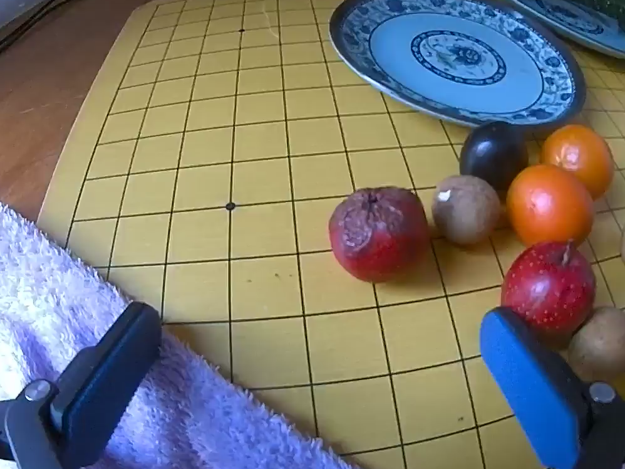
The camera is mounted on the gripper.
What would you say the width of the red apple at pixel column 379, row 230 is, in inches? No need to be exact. 1 inch
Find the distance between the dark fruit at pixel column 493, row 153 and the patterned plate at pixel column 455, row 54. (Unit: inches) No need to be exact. 4 inches
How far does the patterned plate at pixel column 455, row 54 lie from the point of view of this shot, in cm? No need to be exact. 20 centimeters
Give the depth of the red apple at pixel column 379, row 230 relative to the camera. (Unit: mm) 104 millimeters
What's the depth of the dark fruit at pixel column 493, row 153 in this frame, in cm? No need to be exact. 13 centimeters
